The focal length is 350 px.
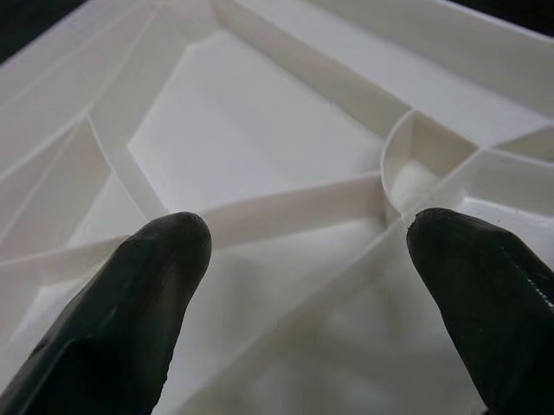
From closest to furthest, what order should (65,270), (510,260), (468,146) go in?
(510,260)
(468,146)
(65,270)

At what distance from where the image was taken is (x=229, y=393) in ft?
0.363

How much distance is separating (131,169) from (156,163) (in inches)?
0.58

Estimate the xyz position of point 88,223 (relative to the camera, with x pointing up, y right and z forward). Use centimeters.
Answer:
(-1.0, -9.9, 17.9)

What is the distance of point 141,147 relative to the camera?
0.657 ft

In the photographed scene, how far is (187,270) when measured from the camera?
0.265 feet

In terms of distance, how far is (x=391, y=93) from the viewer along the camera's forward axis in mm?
147

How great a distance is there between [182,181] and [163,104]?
0.224 feet

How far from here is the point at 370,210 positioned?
0.131 m

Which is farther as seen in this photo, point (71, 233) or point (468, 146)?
point (71, 233)

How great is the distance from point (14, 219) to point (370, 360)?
0.200m

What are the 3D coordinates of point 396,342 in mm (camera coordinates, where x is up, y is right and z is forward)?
(-42, 36, 105)

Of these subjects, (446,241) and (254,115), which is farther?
(254,115)

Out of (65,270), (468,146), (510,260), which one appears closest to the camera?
(510,260)

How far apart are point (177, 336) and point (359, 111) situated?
125 mm

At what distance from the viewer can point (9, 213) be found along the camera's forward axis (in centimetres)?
19.2

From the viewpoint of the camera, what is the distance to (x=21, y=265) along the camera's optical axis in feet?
0.561

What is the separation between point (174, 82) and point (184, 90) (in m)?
0.014

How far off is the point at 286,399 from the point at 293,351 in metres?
0.015

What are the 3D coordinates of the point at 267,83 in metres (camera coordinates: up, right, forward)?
(0.068, -0.007, 0.194)

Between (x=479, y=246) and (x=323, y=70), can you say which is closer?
(x=479, y=246)

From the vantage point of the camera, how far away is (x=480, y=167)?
122 mm

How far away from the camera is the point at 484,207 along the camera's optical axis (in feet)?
0.407
